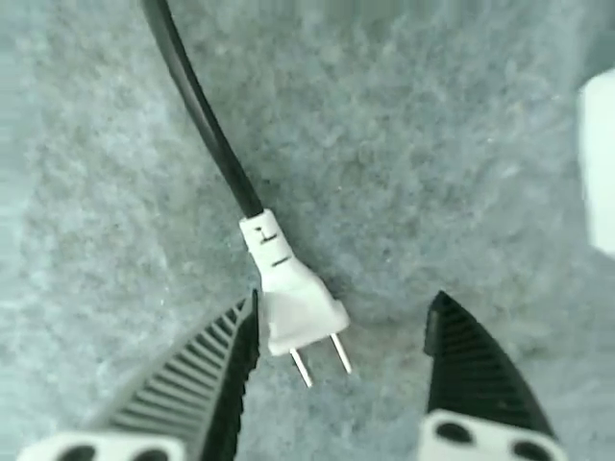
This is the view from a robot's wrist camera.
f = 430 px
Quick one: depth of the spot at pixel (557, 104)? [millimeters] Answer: 113 millimeters
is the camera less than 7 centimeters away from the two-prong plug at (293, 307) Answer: no
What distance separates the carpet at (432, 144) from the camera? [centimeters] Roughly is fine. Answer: 12 centimeters
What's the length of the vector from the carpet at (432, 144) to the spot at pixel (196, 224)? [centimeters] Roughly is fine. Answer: 7 centimeters
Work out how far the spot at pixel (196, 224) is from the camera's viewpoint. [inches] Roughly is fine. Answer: 5 inches
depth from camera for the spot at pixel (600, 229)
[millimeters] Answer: 121 millimeters
